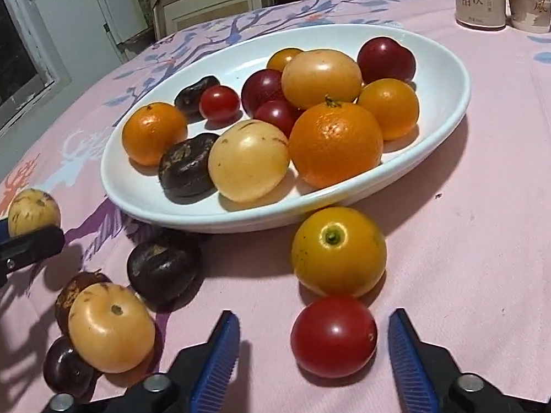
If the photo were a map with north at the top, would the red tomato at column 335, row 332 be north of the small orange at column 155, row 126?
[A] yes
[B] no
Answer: [B] no
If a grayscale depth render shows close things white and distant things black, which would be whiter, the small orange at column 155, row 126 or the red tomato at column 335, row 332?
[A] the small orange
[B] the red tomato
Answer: [B] the red tomato
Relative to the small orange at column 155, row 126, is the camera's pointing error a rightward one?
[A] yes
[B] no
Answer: [A] yes
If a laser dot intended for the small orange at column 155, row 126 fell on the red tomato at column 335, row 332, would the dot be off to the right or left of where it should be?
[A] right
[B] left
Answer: [A] right
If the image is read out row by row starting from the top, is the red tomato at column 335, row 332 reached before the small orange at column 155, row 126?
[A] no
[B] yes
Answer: [A] no
